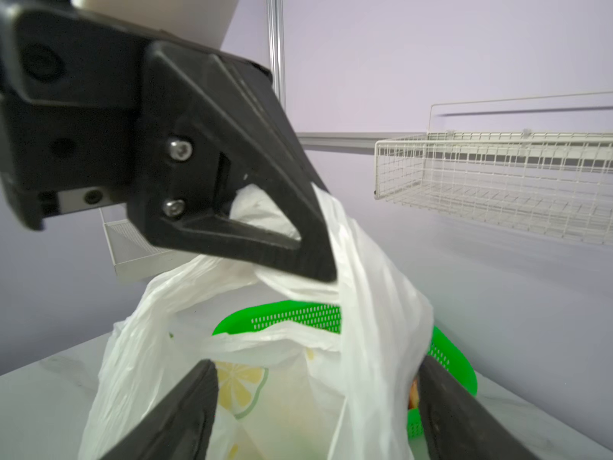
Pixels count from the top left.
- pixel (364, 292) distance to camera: 7 cm
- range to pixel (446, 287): 51 cm
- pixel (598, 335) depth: 36 cm
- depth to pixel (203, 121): 8 cm
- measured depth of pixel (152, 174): 9 cm
